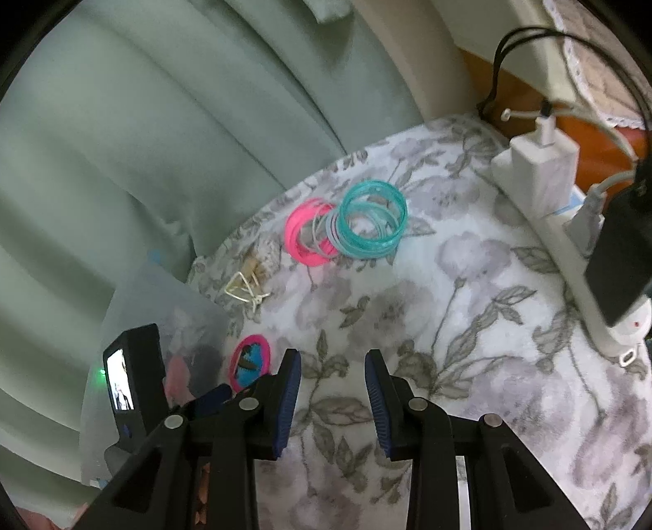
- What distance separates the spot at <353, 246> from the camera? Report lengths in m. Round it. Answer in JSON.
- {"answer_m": 0.22}
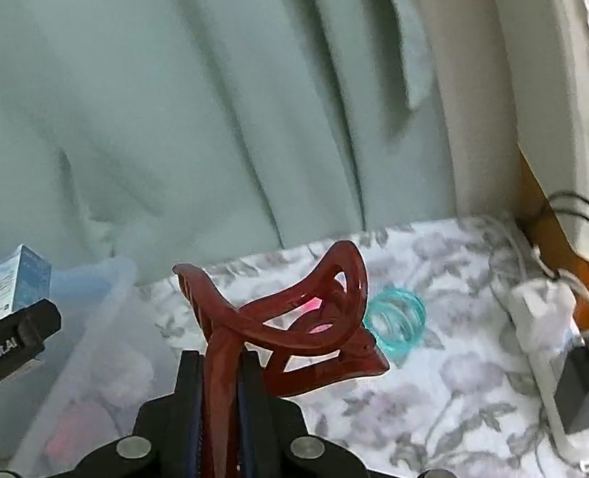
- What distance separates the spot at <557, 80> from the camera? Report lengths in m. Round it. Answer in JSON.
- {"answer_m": 0.28}
